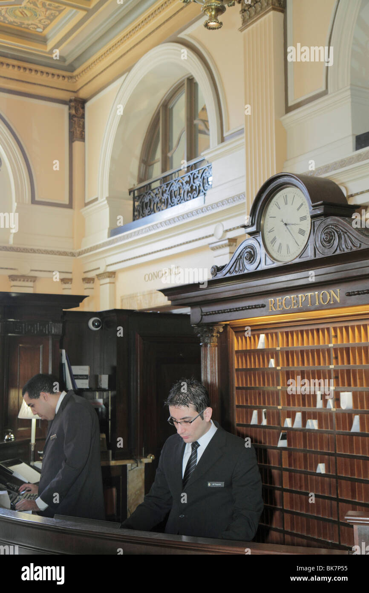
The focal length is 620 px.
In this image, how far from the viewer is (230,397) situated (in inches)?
201

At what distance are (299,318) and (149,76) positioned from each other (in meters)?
6.25

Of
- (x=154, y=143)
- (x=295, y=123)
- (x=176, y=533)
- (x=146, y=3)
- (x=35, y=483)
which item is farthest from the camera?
(x=154, y=143)

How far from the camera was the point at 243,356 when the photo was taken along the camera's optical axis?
5105 mm

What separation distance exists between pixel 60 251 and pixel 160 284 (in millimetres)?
2849

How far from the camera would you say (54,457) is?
168 inches

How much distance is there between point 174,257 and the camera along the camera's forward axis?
28.7ft

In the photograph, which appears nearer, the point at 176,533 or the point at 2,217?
the point at 176,533

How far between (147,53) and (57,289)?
4.30 meters

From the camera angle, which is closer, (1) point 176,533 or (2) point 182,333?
(1) point 176,533

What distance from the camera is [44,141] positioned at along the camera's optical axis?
11.1 meters

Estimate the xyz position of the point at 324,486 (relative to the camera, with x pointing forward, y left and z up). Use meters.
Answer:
(4.45, -1.00, -1.36)

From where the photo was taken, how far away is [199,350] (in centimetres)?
774

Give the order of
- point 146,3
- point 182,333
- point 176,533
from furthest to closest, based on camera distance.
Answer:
1. point 146,3
2. point 182,333
3. point 176,533

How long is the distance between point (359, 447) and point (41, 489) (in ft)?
7.16

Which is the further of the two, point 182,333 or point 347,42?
point 182,333

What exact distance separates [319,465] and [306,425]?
302mm

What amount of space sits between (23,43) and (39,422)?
6443 millimetres

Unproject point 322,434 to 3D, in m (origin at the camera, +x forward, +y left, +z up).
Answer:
(4.50, -1.00, -1.00)

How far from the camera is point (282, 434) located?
15.6ft

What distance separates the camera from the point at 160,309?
9430mm

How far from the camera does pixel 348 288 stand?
153 inches
